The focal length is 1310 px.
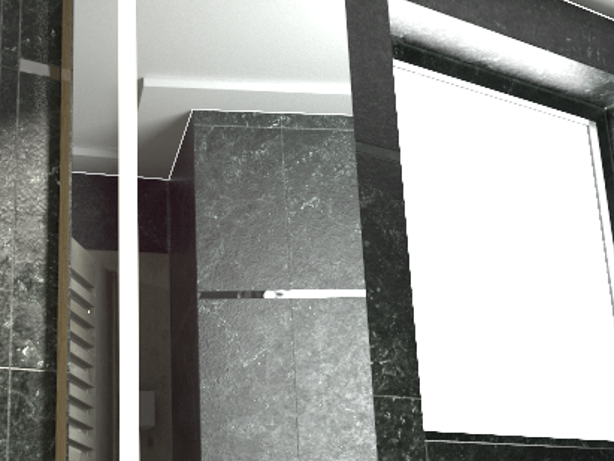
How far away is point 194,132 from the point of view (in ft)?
8.46

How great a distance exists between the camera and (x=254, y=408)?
249cm

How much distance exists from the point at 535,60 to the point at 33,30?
1.56 meters

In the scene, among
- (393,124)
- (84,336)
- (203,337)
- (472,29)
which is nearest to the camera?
(84,336)

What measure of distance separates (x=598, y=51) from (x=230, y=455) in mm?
1797

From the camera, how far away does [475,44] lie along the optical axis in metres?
3.42

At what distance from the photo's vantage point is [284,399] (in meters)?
2.54

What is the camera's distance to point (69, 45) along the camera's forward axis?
2465mm

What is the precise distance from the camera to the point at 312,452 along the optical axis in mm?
2547

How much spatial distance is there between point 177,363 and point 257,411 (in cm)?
19

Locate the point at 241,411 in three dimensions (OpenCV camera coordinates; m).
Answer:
(-0.12, 0.33, 2.47)

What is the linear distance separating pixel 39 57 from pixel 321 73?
65 centimetres

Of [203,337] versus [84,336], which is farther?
[203,337]

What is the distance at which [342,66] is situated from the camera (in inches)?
114

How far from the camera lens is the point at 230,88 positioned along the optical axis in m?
2.67

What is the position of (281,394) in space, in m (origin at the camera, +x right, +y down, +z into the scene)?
(-0.04, 0.31, 2.54)

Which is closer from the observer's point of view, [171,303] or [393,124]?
[171,303]

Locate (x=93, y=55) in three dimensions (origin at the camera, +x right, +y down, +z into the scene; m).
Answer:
(-0.39, -0.33, 2.47)

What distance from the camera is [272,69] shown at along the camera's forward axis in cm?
275

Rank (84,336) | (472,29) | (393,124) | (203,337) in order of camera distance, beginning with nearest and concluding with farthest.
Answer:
1. (84,336)
2. (203,337)
3. (393,124)
4. (472,29)

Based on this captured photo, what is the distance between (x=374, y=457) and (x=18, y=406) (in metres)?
0.74

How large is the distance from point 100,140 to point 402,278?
2.59 ft

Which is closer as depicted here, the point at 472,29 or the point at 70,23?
the point at 70,23
